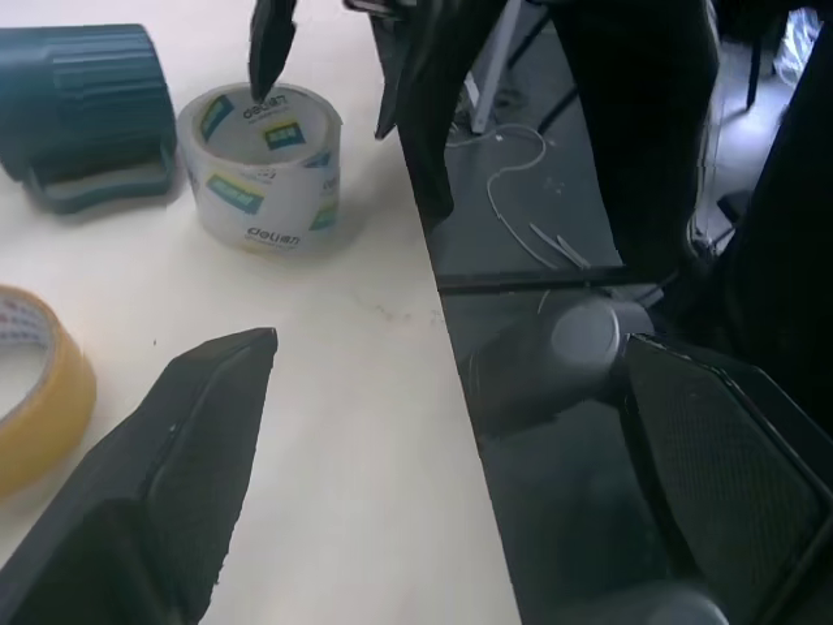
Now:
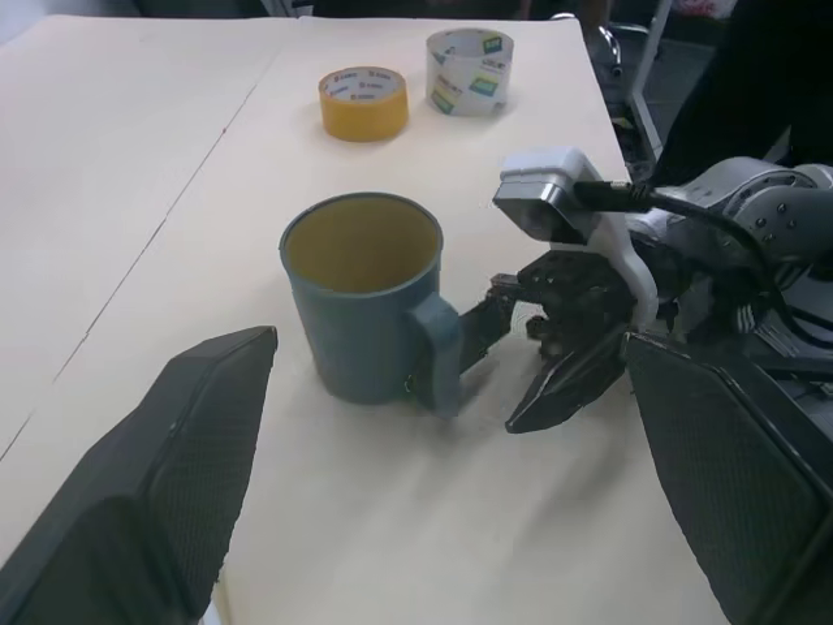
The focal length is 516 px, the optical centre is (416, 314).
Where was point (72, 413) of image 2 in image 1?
out of view
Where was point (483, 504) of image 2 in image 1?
hidden
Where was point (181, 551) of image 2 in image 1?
on the gripper
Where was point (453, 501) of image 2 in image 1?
hidden
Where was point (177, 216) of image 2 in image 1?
out of view
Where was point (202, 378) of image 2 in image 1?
on the gripper
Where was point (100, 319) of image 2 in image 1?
out of view
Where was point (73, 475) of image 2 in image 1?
on the gripper
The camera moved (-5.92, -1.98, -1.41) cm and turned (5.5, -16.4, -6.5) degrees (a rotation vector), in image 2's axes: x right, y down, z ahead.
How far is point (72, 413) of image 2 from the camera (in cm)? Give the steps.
In image 1: out of view, so can't triangulate
Depth ≈ 31.0 cm
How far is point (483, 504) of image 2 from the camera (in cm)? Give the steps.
In image 1: hidden, so can't triangulate
Depth ≈ 26.3 cm
